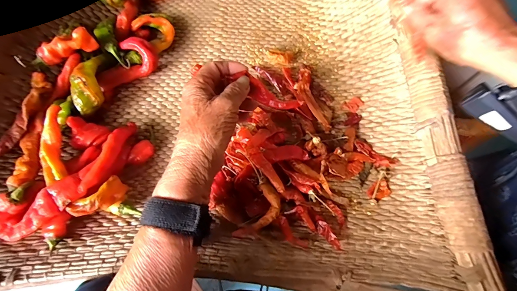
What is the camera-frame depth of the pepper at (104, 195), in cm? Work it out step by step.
Edges: (66, 211), (141, 212)
True span across the view ~ 8.6 cm
Span in the image = sqrt((141 - 66)**2 + (212 - 211)**2) = 75 px
Focal length ~ 270 px
Distance = focal length * true span / span in the image = 270 * 8.6 / 75 = 31.0 cm
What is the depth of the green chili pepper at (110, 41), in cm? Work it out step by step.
Edges: (107, 19), (126, 68)
True span across the view ~ 7.9 cm
Span in the image = sqrt((126 - 107)**2 + (68 - 19)**2) = 53 px
Distance = focal length * true span / span in the image = 270 * 7.9 / 53 = 40.2 cm
